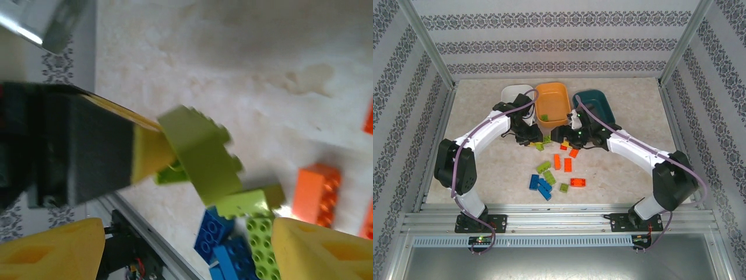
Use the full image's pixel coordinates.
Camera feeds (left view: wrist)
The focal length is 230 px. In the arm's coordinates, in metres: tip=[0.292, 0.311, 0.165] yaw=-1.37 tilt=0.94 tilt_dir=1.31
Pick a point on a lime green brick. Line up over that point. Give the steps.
Lime green brick: pixel (201, 152)
Where the gripper would land: (312, 181)
Error right in the image ≈ -0.003 m
Error up in the image ≈ 0.030 m
Image right, in the arm's axes = (cos(yaw), sin(yaw)) = (cos(-1.37), sin(-1.37)) = (0.199, -0.980)
Image up, in the arm's axes = (-sin(yaw), cos(yaw)) = (0.980, 0.199)
Move = error right × image right + error up × image up = -0.003 × (0.199, -0.980) + 0.030 × (0.980, 0.199) = (0.029, 0.009) m
New position = tip + move = (0.292, 0.311) + (0.029, 0.009) = (0.321, 0.320) m
Distance to move = √(0.029² + 0.009²) = 0.030 m
Lined up to begin with (within 0.02 m)? 0.030 ≥ 0.02, so no
